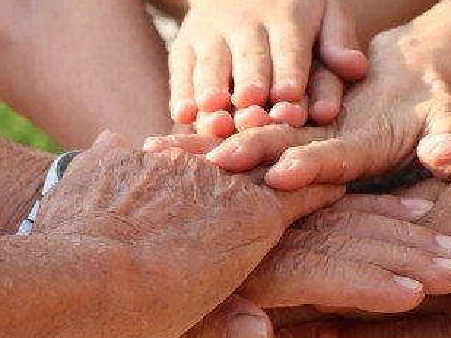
camera-to-silver bracelet distance (metres): 1.22
the silver bracelet at (45, 188) to the point at (82, 190) dist (metres): 0.03
the point at (102, 222) z-depth (metres): 1.15
measured depth of the point at (82, 190) (metres): 1.20
depth of the point at (302, 92) (metres): 1.31
Distance (the point at (102, 222), the point at (334, 18)) (metres): 0.25
